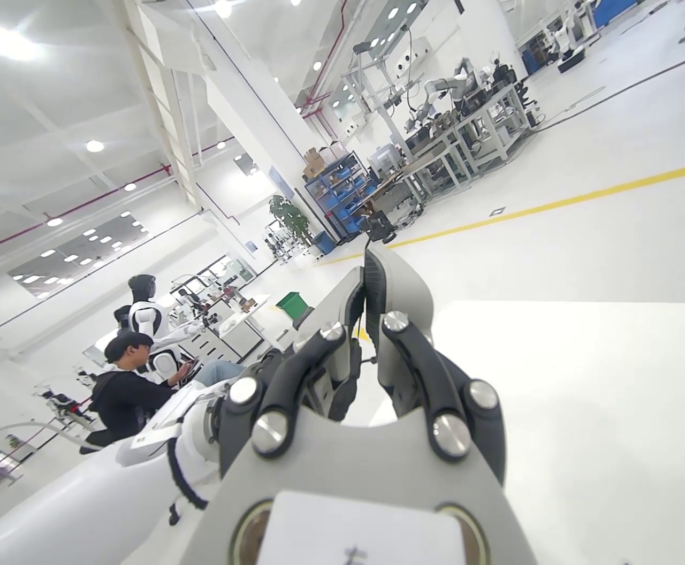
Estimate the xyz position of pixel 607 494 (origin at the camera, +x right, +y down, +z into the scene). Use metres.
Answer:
(0.219, 0.207, 0.212)

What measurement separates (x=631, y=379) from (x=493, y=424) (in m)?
0.349

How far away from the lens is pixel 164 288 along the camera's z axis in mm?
5497

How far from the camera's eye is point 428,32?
524.8 centimetres

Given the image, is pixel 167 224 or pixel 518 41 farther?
pixel 167 224

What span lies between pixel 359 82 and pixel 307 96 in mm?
3394

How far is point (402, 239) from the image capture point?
332.7cm

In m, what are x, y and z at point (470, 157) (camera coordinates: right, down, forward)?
(1.548, -1.540, 3.431)

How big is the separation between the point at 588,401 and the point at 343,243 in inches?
184.20

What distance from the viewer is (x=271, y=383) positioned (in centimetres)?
7.0

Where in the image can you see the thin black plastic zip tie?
[359, 329]

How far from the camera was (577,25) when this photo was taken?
4.700 m

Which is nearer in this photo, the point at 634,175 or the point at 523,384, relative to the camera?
the point at 523,384

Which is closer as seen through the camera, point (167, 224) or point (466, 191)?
point (466, 191)

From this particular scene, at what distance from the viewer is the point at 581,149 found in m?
2.237

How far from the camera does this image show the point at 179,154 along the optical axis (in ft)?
17.583

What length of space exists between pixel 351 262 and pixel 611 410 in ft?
11.678

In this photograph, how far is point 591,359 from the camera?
307mm
